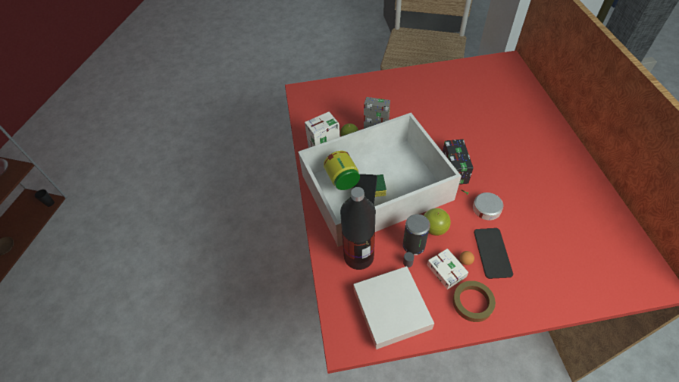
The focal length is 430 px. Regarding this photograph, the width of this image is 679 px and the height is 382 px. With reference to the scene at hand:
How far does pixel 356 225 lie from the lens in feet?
3.417

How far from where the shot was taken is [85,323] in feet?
6.722

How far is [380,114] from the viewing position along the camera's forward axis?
1.414m

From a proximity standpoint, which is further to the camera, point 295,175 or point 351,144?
point 295,175

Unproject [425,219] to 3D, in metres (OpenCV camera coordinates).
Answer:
(0.235, 0.077, 1.175)

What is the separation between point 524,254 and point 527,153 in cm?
39.6

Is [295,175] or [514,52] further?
[295,175]

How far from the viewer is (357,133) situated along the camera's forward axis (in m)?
1.385

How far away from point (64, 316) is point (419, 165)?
1847mm

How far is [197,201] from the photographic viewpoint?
245.2 centimetres

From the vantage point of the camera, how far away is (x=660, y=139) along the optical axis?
1150mm

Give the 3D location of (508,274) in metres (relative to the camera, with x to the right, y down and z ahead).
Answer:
(0.467, 0.231, 1.188)

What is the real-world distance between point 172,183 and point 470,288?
1.943 m

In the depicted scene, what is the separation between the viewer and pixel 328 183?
1.416m

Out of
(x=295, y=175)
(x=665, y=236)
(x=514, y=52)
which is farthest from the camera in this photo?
(x=295, y=175)

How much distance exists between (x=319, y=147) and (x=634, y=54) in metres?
1.858

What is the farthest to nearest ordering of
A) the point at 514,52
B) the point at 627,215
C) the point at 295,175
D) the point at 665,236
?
the point at 295,175
the point at 514,52
the point at 627,215
the point at 665,236

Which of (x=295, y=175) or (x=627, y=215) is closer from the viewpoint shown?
(x=627, y=215)

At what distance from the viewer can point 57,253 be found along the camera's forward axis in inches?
90.12

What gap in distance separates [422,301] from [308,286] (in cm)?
107.2

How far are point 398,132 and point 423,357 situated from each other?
102.9cm

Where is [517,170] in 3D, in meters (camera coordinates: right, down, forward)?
(0.584, -0.066, 1.415)

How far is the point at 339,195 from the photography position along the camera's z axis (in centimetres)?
138.4
